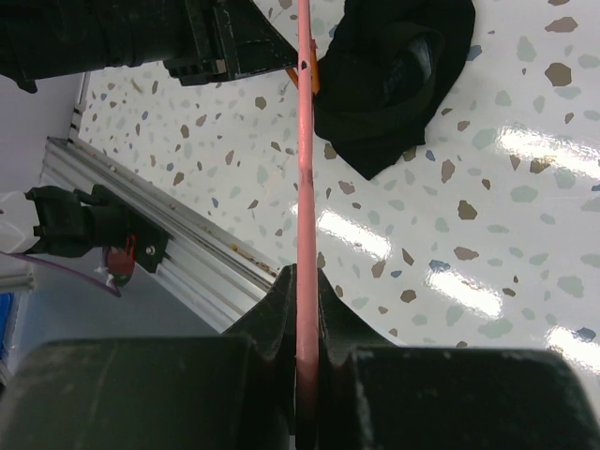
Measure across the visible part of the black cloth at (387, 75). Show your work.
Physical span ≈ 11.7 cm
Endpoints: (328, 49), (442, 100)
Span in the image = √((442 − 328)² + (100 − 49)²) = 125 px
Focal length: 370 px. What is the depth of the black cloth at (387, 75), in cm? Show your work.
Depth = focal length × physical span / span in the image = 370 × 11.7 / 125 = 34.6 cm
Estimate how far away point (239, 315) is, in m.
0.48
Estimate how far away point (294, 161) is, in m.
0.42
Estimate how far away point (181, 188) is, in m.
0.53
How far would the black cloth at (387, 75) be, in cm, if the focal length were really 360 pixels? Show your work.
Depth = focal length × physical span / span in the image = 360 × 11.7 / 125 = 33.7 cm
